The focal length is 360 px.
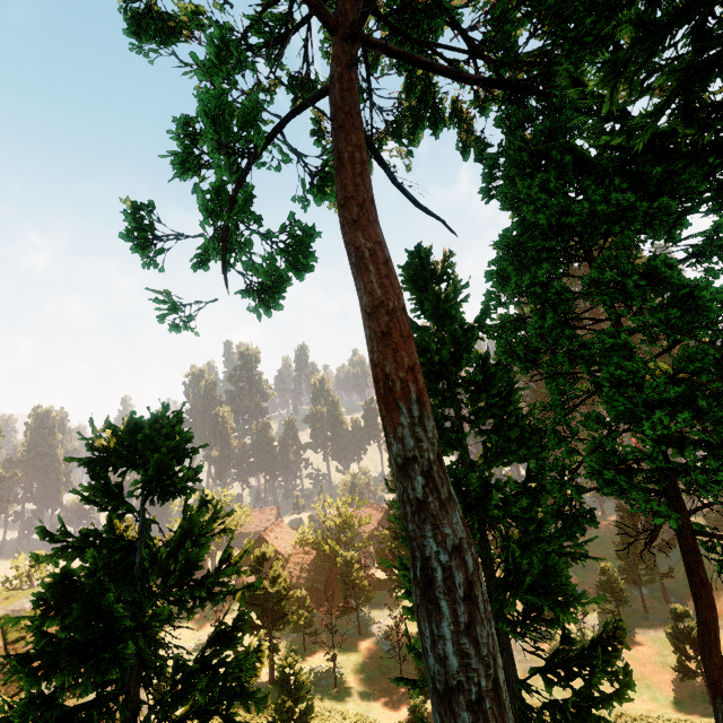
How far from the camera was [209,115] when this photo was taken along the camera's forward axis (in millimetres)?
10492

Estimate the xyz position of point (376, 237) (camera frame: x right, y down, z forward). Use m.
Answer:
(0.40, -3.24, 9.47)

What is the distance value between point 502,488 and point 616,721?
2706 cm

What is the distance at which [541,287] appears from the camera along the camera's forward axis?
560 inches

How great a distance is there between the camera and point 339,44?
40.4ft

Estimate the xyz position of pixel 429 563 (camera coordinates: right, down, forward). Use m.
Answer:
(1.22, 3.61, 6.47)

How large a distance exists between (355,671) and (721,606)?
120ft

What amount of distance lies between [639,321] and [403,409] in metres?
8.01

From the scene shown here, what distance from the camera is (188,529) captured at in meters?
11.8

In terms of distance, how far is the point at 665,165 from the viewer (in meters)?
11.3

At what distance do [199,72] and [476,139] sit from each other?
1157 centimetres

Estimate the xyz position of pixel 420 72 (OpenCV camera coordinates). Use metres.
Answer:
(3.40, -16.57, 20.75)

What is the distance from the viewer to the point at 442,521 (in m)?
6.67

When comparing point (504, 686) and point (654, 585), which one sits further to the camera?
point (654, 585)

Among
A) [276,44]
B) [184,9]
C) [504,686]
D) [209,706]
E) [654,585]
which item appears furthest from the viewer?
[654,585]

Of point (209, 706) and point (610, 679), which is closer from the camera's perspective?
point (610, 679)

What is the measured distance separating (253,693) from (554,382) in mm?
16614

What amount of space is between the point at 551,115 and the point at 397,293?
11655 millimetres

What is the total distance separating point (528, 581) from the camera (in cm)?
1004

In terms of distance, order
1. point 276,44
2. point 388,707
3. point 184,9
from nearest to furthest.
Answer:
point 184,9 < point 276,44 < point 388,707

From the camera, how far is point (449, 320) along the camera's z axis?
590 inches

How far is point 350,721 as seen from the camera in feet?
90.4

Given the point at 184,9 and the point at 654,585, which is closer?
the point at 184,9
